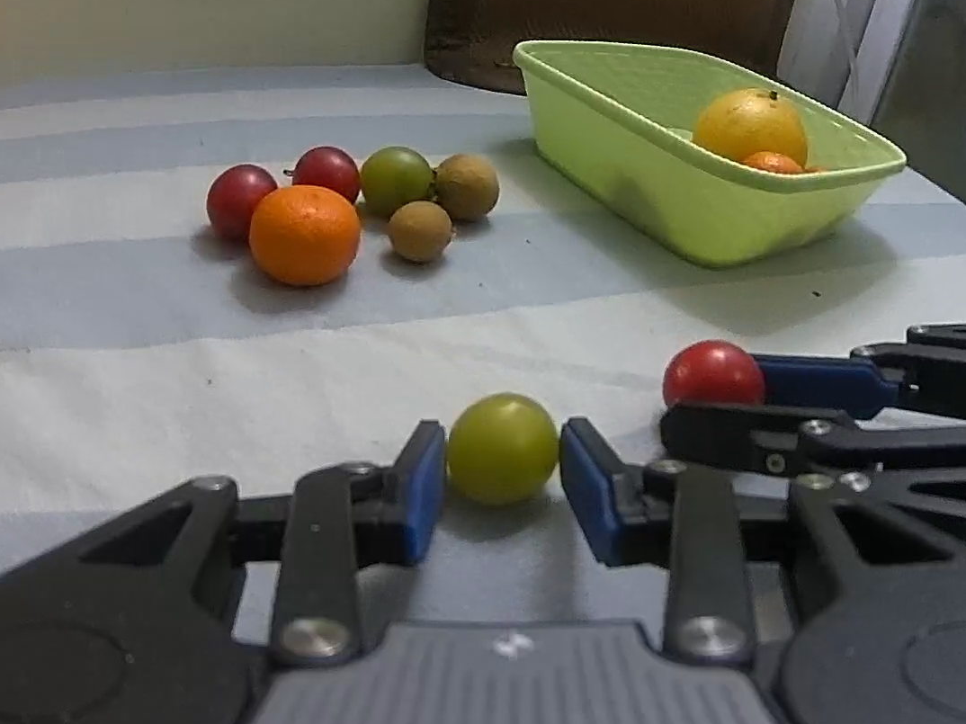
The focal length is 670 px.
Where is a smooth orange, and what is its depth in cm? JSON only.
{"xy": [303, 228], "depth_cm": 20.8}
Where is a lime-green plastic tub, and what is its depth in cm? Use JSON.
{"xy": [612, 111], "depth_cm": 26.9}
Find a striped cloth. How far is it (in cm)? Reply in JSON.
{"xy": [18, 338], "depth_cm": 17.0}
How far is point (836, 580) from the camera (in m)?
0.066
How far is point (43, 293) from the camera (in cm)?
18.9
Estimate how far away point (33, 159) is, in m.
0.262
